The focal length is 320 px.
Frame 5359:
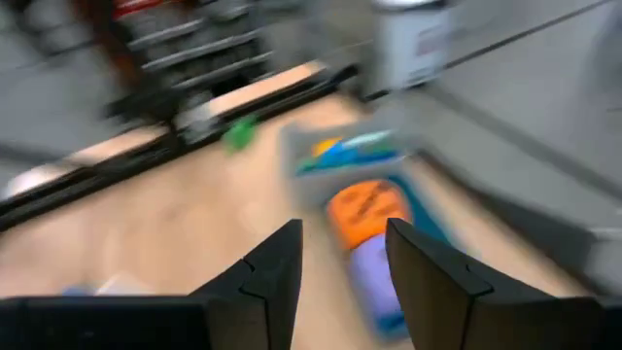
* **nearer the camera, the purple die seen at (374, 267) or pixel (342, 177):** The purple die seen at (374, 267).
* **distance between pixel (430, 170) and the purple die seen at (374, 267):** 25.2 cm.
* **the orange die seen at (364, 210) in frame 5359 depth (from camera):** 37.6 cm.
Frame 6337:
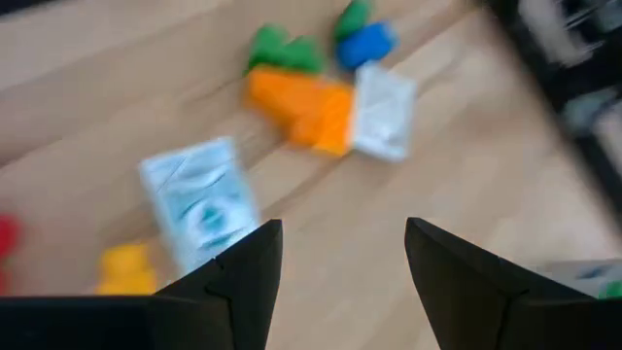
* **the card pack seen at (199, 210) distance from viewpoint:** 22.8 cm.
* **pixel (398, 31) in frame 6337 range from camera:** 38.8 cm.
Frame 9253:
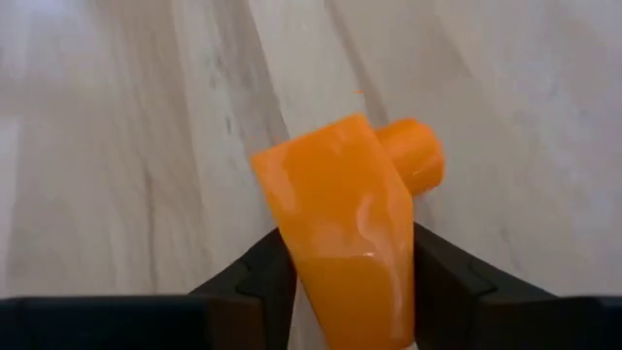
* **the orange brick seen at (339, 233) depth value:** 8.2 cm.
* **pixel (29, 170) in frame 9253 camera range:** 15.6 cm.
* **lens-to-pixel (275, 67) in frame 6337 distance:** 27.0 cm.
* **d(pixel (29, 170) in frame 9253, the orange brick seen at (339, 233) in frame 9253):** 16.9 cm.
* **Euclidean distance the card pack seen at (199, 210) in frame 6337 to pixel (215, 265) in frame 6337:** 17.0 cm.
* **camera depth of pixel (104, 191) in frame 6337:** 22.1 cm.
